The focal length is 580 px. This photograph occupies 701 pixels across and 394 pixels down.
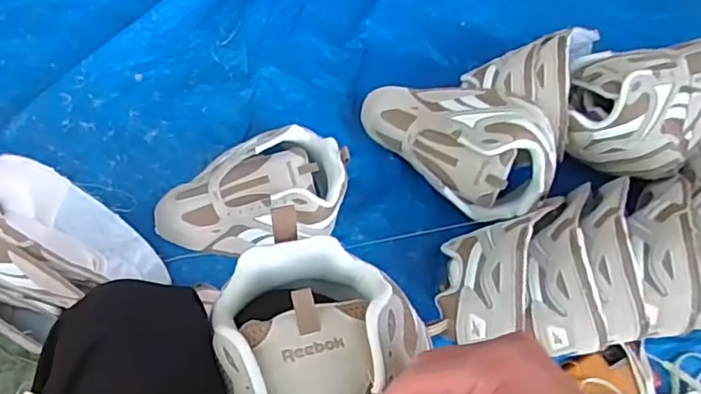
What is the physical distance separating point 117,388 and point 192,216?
44.6 centimetres

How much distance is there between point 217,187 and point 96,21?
33.7cm

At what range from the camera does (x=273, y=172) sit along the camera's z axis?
2.394 feet

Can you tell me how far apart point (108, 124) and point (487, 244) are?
512 mm

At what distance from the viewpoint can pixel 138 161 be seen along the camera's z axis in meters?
0.76

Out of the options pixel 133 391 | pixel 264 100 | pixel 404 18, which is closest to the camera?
pixel 133 391

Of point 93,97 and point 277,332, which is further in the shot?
point 93,97

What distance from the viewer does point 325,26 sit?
3.016ft

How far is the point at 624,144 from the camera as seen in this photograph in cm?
79.3

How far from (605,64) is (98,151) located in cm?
66.4

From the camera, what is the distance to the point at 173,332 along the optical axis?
1.071 feet

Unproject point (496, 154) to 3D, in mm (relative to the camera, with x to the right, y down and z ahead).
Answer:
(162, -47, 726)

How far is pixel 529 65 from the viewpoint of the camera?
776 mm

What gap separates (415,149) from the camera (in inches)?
30.76

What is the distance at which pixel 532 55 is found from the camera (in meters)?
0.78

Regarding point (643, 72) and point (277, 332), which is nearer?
point (277, 332)

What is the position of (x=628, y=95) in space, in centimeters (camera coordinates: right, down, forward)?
(31.9, -11.8, 77.7)

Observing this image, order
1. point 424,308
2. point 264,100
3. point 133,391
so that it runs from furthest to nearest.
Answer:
point 264,100, point 424,308, point 133,391

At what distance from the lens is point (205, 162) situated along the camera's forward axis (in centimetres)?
78.4

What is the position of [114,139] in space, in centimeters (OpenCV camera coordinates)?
(-32.5, -8.0, 76.4)

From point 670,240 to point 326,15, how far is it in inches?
21.68

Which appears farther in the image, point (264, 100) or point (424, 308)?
point (264, 100)

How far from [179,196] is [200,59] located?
241 millimetres
